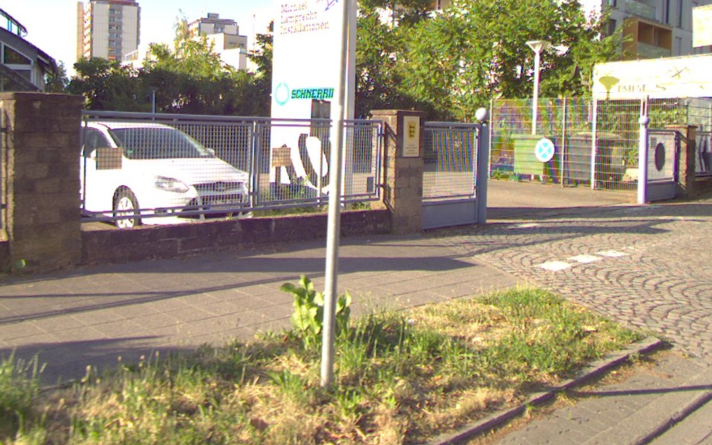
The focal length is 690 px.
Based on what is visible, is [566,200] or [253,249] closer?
[253,249]

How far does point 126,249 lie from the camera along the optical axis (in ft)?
21.4

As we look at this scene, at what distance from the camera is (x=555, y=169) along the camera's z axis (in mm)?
20026

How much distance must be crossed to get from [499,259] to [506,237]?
1.51 meters

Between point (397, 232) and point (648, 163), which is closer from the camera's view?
point (397, 232)

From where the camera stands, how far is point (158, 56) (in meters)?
52.0

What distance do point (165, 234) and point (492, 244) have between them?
421 centimetres

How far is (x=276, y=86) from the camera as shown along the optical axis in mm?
11697

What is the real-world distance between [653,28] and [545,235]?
4600cm

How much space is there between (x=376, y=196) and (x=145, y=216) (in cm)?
371

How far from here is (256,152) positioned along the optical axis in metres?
7.68

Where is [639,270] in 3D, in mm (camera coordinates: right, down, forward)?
(2899, 448, 7939)

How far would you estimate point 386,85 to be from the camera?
31.7 meters

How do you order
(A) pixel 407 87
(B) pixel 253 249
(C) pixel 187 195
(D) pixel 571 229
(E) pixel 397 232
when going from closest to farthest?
(B) pixel 253 249, (C) pixel 187 195, (E) pixel 397 232, (D) pixel 571 229, (A) pixel 407 87

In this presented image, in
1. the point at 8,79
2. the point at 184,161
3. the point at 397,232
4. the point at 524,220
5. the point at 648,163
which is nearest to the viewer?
the point at 184,161

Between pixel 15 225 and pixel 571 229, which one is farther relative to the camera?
pixel 571 229

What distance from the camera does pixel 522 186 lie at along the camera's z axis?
19.0 meters

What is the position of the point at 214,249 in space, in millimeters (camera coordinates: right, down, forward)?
(-1506, 281, 7289)

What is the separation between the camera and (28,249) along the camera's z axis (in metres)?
5.77

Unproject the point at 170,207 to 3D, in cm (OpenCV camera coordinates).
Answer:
(-222, -15, 811)

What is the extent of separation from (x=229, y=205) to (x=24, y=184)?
2.42m

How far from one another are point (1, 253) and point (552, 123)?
1933 cm

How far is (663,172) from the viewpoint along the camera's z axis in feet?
53.2
